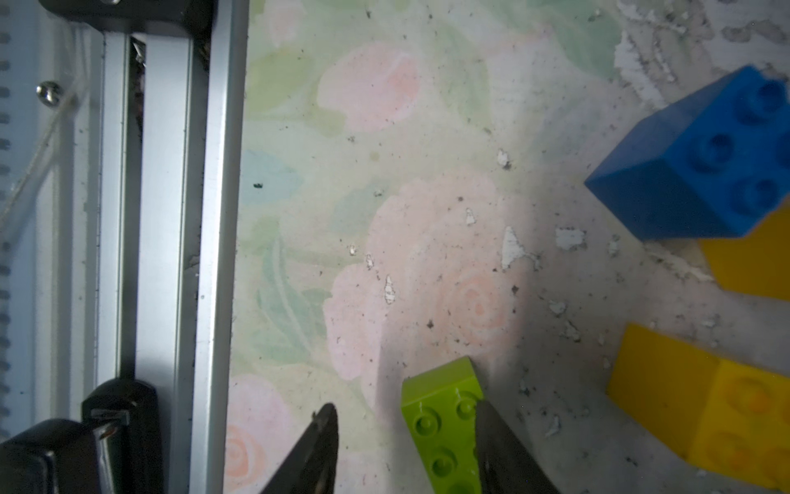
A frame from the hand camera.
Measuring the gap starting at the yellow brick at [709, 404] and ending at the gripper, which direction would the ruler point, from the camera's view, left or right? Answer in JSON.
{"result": "left"}
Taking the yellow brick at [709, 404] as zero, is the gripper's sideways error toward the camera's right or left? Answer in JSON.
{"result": "left"}
